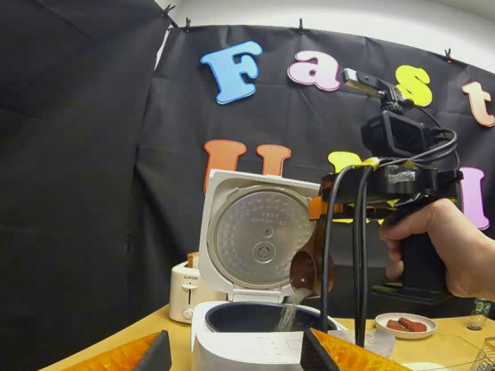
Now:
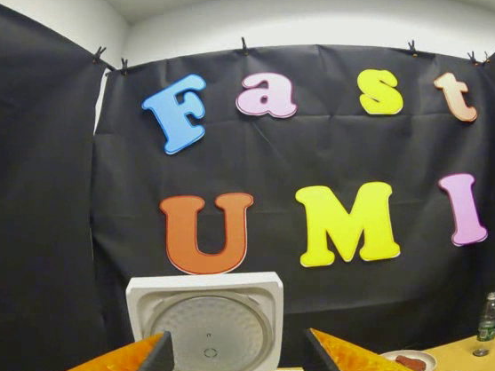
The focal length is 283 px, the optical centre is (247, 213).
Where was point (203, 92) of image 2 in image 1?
[258, 57]
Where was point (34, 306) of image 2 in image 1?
[63, 222]
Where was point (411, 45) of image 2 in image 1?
[447, 53]
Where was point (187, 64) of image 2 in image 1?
[248, 32]
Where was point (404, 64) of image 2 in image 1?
[438, 67]
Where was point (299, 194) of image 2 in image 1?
[331, 156]
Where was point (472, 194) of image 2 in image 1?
[480, 188]
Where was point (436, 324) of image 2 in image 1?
[435, 297]
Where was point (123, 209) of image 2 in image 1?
[168, 147]
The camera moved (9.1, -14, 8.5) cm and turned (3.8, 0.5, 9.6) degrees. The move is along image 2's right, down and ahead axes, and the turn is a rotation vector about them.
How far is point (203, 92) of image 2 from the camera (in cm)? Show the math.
Same point in image 1: (258, 57)
Lens distortion: too large to triangulate
Depth by eye: about 95.9 cm
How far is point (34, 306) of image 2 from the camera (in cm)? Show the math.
Same point in image 1: (63, 222)
Lens distortion: too large to triangulate
Depth by eye: about 59.4 cm
